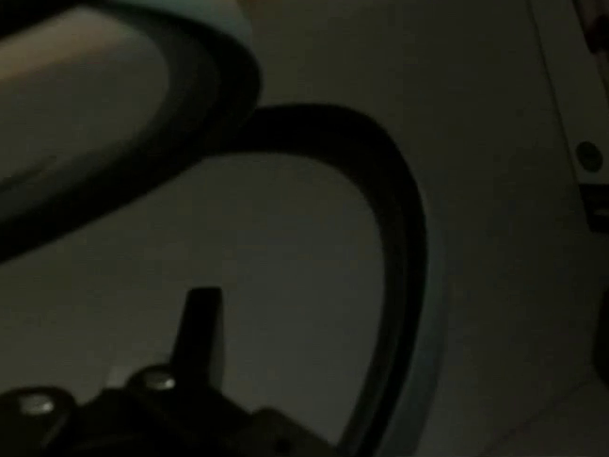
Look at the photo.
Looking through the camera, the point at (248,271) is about 45.1 cm away.
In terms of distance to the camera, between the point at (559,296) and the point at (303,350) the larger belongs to the point at (559,296).
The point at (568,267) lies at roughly 56.8 cm from the camera.
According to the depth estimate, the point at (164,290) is 42.8 cm from the camera.
